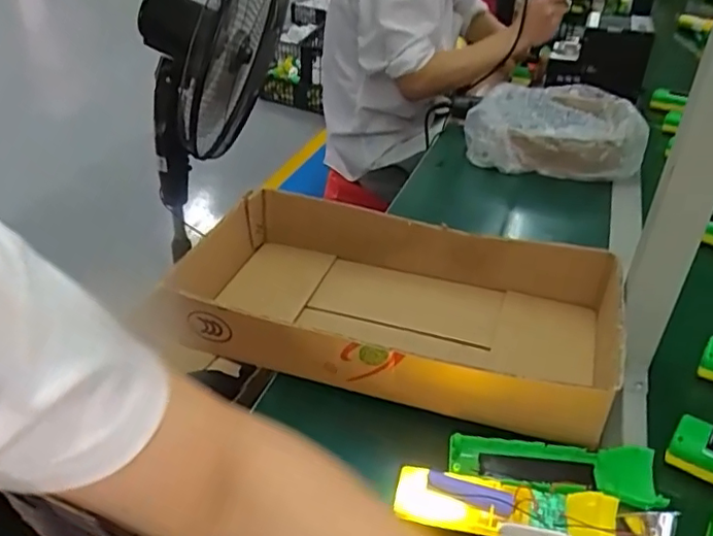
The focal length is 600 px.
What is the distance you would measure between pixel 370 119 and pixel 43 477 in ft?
3.813

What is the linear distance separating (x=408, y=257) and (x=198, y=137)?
49.7 centimetres

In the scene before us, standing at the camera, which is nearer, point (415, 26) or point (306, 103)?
point (415, 26)

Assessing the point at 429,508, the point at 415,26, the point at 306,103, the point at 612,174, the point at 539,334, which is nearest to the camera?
the point at 429,508

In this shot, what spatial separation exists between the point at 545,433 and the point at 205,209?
2220 mm

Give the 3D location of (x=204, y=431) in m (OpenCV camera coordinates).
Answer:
(-0.081, 0.087, 0.322)

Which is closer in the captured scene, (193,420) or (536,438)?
(193,420)

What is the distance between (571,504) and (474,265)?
290mm

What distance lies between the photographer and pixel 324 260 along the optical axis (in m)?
0.728

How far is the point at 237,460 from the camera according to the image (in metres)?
0.322

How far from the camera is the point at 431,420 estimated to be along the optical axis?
0.537m

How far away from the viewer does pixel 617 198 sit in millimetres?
925

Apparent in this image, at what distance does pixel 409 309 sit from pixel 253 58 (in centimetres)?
68.7

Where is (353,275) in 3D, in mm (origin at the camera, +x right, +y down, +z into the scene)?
(-3, 9, 717)

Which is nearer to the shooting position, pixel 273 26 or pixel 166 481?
pixel 166 481

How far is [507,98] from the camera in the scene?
3.314 feet

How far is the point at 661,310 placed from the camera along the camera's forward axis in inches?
21.53

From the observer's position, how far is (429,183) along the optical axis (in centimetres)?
103.2

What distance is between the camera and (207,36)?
38.04 inches

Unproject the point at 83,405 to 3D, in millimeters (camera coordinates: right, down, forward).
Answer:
(-118, 59, 261)

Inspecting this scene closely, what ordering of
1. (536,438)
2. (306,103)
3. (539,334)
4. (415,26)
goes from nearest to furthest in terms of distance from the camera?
(536,438), (539,334), (415,26), (306,103)

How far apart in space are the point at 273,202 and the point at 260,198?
1.7 centimetres

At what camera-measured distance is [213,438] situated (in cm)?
32.3
